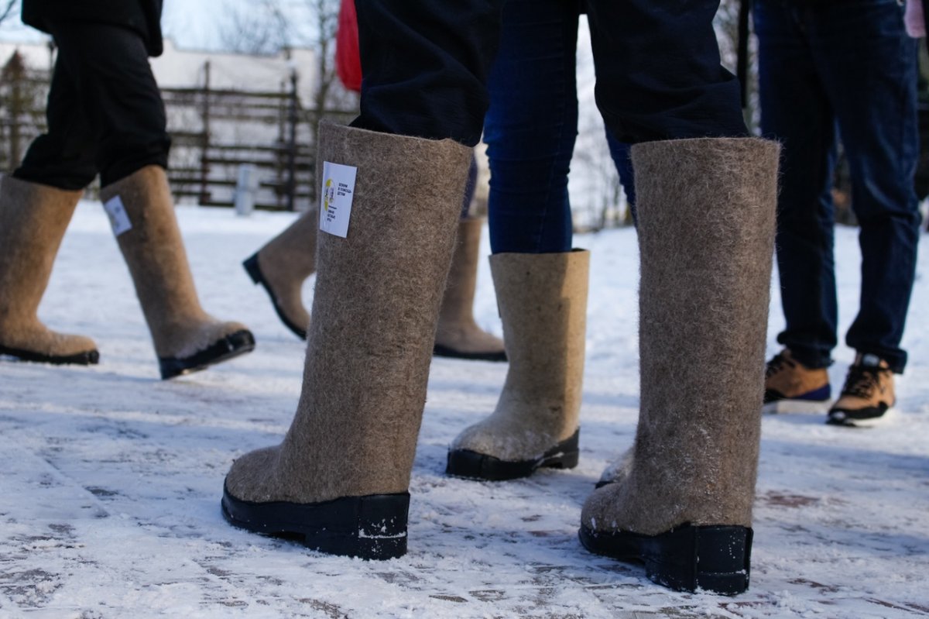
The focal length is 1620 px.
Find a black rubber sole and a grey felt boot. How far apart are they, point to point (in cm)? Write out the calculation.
Black rubber sole: pixel (330, 524), depth ≈ 159.1 cm
Grey felt boot: pixel (695, 366), depth ≈ 156.9 cm
Offset in the image plane ≈ 38.8 cm
Depth offset = 159.1 - 156.9 = 2.2 cm
Distance = √(offset in the image plane² + depth offset²) = √(38.8² + 2.2²) = 38.9 cm
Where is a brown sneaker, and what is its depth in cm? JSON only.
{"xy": [864, 392], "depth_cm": 250.9}
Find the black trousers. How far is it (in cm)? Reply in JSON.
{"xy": [98, 110], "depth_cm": 233.7}
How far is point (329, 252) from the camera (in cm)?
160.0
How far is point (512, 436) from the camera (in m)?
1.924
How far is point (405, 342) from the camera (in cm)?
158.5
